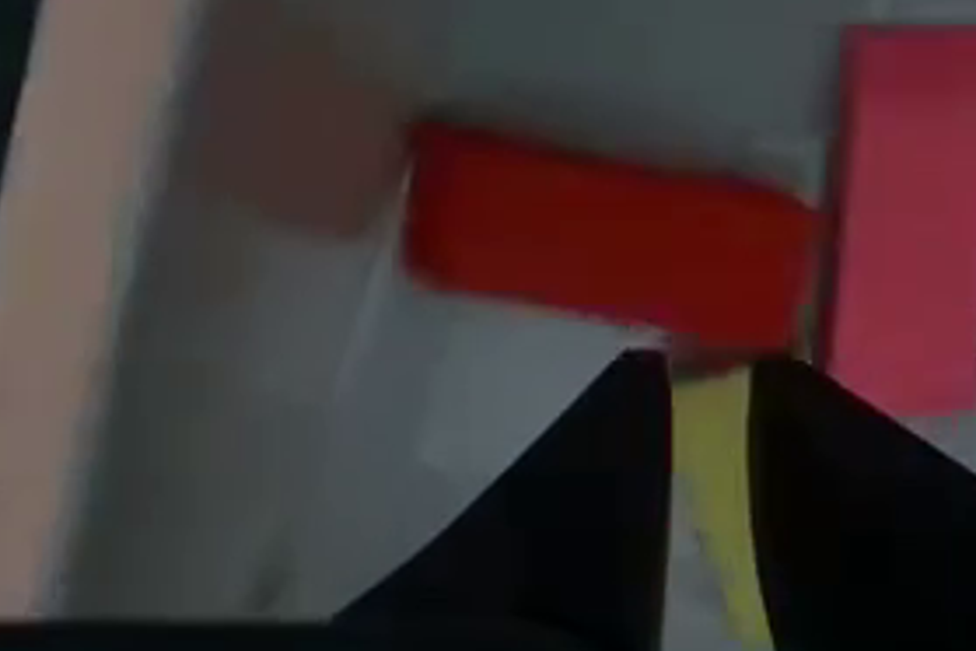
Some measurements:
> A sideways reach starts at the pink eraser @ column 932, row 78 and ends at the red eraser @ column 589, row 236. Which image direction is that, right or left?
left
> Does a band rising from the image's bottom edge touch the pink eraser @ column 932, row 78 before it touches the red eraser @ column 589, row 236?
no
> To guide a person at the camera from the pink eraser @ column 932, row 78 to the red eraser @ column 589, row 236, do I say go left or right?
left
